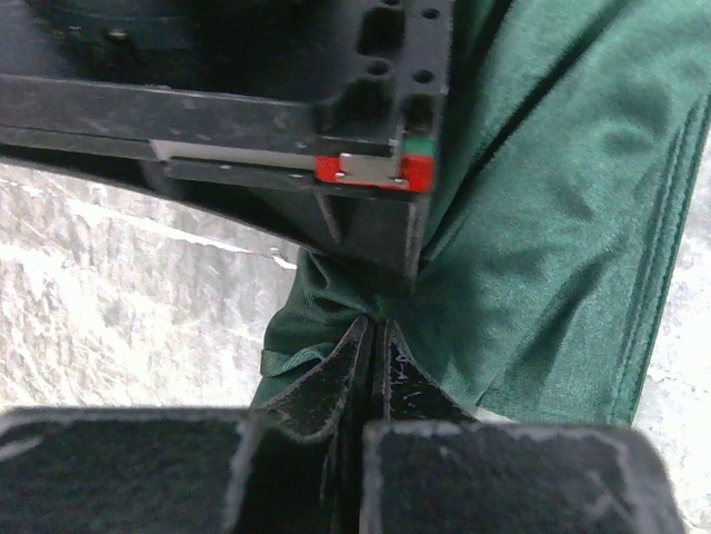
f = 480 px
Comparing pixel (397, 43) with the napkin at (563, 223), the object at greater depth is the napkin at (563, 223).
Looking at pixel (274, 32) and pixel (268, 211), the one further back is pixel (268, 211).
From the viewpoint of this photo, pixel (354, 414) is 7.8 centimetres away.
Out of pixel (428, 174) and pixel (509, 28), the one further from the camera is pixel (509, 28).
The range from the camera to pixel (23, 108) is 7.8 centimetres.
